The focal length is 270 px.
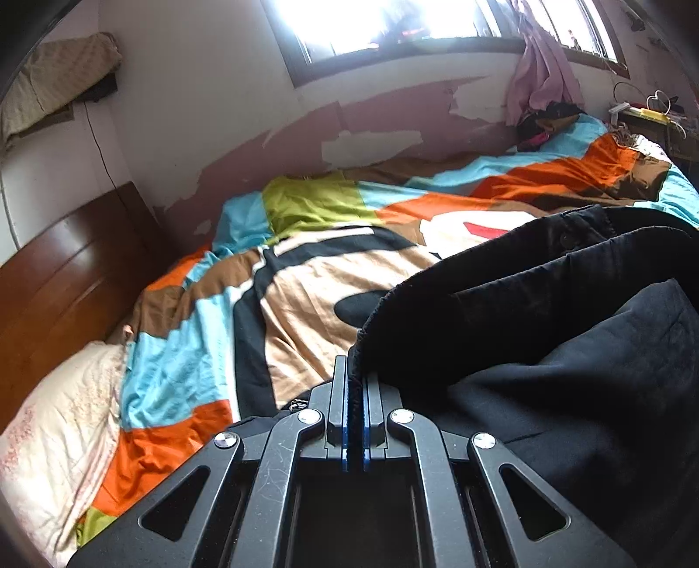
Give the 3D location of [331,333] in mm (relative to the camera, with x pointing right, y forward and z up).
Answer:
(-25, 348, -52)

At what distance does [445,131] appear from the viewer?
0.83m

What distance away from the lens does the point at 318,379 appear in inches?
12.35

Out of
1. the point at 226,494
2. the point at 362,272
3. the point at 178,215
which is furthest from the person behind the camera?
the point at 178,215

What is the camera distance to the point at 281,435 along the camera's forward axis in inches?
2.65

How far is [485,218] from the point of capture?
48.2 centimetres

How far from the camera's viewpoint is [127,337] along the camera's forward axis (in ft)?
1.46

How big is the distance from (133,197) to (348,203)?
1.02 m

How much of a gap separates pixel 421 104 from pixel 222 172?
32.99 inches

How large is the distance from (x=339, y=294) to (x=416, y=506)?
1.085 feet

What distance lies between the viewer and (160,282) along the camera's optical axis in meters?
0.56

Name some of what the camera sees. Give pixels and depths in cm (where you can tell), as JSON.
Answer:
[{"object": "colourful quilt", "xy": [306, 280], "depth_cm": 39.7}, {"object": "large black garment", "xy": [546, 332]}, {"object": "pale pillow", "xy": [53, 428]}, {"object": "cluttered side table", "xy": [647, 114]}, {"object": "wooden headboard", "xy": [57, 280]}]

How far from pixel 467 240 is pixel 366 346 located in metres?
0.38

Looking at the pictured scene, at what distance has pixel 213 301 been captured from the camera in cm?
44.2

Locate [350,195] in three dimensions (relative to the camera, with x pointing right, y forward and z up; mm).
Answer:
(-1, 714, 274)

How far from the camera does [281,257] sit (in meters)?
0.46

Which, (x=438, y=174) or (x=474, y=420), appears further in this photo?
(x=438, y=174)

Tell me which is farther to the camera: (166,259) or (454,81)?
(166,259)
